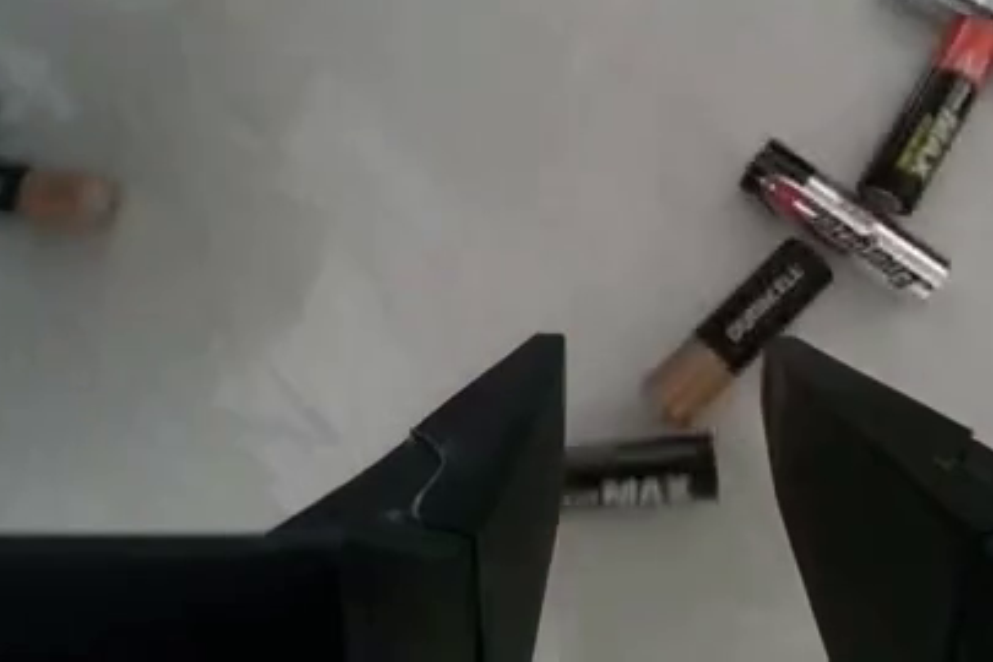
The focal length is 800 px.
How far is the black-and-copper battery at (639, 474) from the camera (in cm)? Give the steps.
True size ≈ 1.3 cm
Edge pixels: (636, 439), (643, 505)
Size in pixels = √((643 − 636)² + (505 − 439)²) = 66 px
Distance from the camera = focal length × true size ÷ size in pixels = 800 × 1.3 ÷ 66 = 15.8 cm
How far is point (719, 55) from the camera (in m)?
0.203
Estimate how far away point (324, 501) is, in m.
0.063
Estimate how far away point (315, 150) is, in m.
0.203
